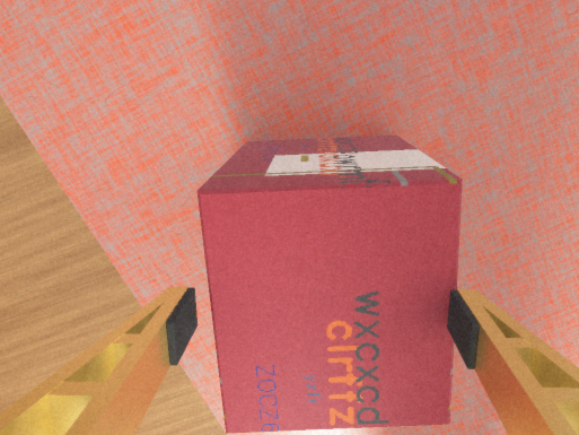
Prompt: need distance point (77, 321) to the box located at (332, 284)
Response: Approximately 16 cm.

Prompt: Between point (349, 349) and point (111, 106), how far is it?
Response: Approximately 14 cm.

Prompt: Checking: how far is point (28, 168) from my camera right now?
Response: Approximately 19 cm.

Prompt: Now find how far point (350, 24) is from point (529, 141).
Response: Approximately 9 cm.

Prompt: How much distance lies between point (28, 168) and point (112, 205), point to point?
Response: Approximately 4 cm.

Prompt: If I'm looking through this camera, how far away is the box located at (332, 284)?
Response: Approximately 11 cm.

Prompt: Let me know whether point (349, 349) is farther from the camera than 6.7 cm.
Response: Yes.

Prompt: farther from camera: point (529, 141) or point (77, 321)?
Response: Point (77, 321).

